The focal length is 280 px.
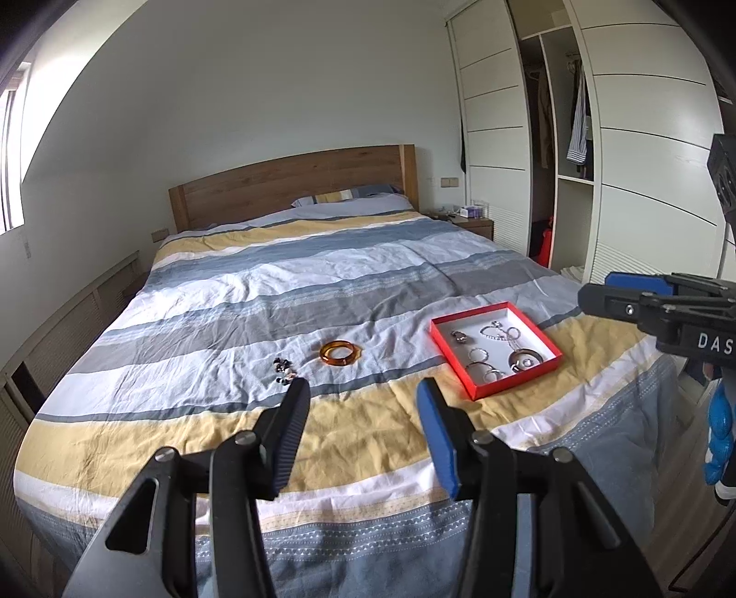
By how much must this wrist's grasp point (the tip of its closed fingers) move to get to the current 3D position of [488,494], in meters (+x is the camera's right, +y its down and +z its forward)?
(0.033, 0.014, -0.073)

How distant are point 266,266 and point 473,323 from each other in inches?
33.05

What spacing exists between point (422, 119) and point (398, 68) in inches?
19.59

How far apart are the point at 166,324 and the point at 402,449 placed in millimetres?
791

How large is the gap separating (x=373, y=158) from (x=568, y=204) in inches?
55.33

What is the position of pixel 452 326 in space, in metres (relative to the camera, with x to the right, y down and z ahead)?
(0.194, 0.036, 0.599)

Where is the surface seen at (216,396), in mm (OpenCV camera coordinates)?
(-281, 164, 468)

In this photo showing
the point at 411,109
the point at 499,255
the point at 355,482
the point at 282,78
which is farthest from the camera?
the point at 411,109

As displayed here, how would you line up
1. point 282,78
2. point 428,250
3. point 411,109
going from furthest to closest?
point 411,109
point 282,78
point 428,250

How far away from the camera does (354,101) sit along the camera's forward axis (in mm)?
1689

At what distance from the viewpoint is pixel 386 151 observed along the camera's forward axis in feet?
6.11

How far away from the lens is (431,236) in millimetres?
1231

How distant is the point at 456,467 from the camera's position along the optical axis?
0.236 feet

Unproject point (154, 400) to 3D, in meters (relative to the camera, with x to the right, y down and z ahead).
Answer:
(-0.431, 0.187, 0.443)

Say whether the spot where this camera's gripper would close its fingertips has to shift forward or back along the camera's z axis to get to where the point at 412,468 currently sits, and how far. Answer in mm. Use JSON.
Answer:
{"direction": "forward", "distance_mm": 199}

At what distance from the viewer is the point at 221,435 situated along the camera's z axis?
382mm

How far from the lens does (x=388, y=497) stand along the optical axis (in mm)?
291

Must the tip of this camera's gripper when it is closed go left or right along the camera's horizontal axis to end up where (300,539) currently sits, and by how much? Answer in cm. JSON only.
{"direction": "left", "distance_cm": 7.1}

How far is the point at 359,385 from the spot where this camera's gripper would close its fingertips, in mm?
370

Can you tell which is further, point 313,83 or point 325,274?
point 313,83

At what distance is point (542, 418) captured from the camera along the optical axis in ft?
1.16

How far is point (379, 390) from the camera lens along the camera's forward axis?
0.47 meters

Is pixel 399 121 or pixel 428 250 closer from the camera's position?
pixel 428 250

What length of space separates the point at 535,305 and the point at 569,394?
306 mm

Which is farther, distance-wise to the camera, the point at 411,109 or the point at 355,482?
the point at 411,109

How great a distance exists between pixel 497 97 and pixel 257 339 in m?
2.10

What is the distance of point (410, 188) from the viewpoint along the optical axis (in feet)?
6.58
